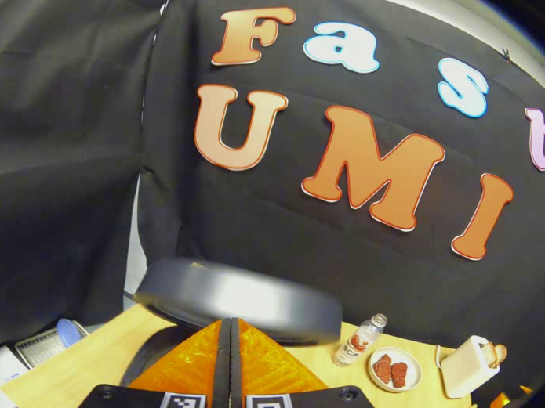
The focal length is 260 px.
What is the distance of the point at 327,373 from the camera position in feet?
1.566

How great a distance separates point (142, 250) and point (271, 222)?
703 millimetres

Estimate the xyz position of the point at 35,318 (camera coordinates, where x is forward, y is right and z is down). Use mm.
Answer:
(534, -889, 497)

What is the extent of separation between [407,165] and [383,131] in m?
0.121

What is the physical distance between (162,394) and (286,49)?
0.882 metres

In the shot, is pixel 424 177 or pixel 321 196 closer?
pixel 424 177

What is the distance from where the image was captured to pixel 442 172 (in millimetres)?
556

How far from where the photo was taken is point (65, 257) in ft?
2.101

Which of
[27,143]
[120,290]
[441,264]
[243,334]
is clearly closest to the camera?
[243,334]

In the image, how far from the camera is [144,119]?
0.847 metres

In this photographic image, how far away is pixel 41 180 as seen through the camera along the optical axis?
466mm

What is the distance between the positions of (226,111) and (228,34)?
1.200ft

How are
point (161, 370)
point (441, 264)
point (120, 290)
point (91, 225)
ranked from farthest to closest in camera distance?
point (120, 290) > point (91, 225) > point (441, 264) > point (161, 370)

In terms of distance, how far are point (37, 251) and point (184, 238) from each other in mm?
609

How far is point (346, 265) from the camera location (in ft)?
2.364

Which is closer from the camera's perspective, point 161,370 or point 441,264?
point 161,370

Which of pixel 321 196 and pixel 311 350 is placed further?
pixel 321 196

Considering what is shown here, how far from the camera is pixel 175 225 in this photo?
40.06 inches

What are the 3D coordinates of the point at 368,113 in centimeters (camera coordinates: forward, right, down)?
(61.9, 27.2, -28.4)

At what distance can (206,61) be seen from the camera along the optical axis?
0.768 m

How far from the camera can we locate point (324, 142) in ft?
2.242

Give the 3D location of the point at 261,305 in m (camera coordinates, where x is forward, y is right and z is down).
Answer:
(0.142, -0.005, 0.070)

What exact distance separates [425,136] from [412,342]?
73.8 centimetres
